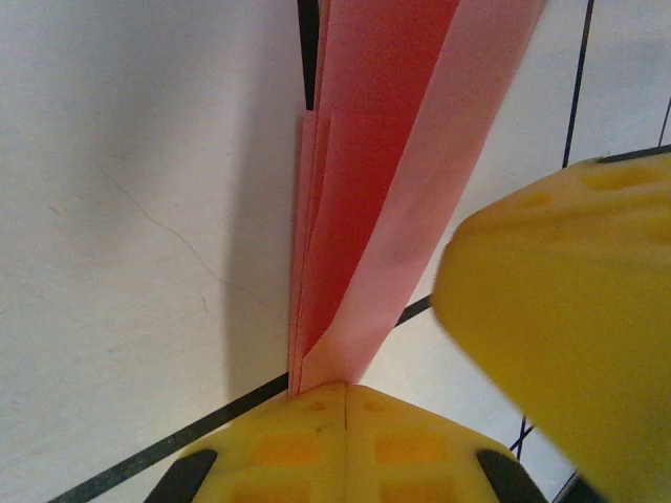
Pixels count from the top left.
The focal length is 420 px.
Q1. From the camera, how far is the point at (190,252)? Reply in plain English.
A1. The point at (190,252) sits about 6.3 centimetres away.

Q2. From the camera, how far is the point at (516,81)? Reply in plain English.
A2. The point at (516,81) sits about 10.4 centimetres away.

Q3. From the camera, how far is the point at (216,381)? Reply in plain English.
A3. The point at (216,381) sits about 7.2 centimetres away.

